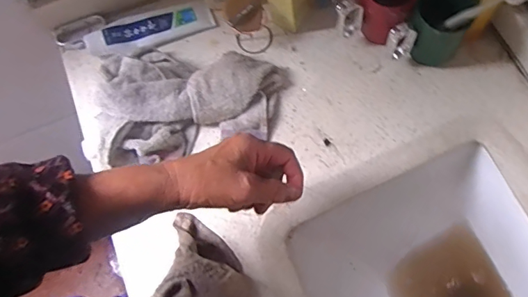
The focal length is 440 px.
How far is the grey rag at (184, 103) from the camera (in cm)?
57.3
